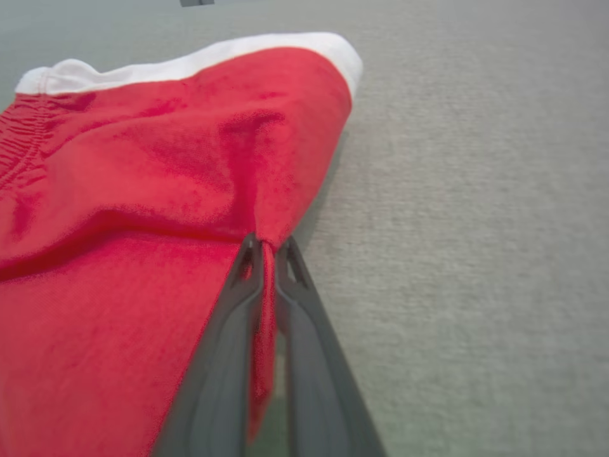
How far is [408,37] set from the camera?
0.687 ft

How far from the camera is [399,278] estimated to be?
0.117 metres

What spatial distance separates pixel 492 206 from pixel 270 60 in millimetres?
107

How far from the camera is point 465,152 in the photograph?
0.490ft

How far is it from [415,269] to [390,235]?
0.053 ft

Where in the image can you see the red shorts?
(122,191)

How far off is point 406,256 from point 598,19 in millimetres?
257

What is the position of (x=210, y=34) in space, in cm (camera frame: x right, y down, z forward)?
(-7.1, -14.6, 22.2)

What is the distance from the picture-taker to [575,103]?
0.170 meters

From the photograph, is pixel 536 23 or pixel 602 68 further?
pixel 536 23

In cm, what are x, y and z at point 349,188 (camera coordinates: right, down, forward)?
(1.9, -1.8, 13.7)

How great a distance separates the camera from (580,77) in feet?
0.601

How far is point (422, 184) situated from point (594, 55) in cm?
16.6

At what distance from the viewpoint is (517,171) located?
14.4 cm

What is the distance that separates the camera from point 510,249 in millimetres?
124

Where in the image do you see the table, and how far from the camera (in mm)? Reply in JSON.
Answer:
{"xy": [503, 191], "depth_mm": 138}

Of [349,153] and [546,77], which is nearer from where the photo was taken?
[349,153]

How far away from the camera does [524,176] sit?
0.142 m

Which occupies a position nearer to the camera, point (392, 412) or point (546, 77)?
point (392, 412)
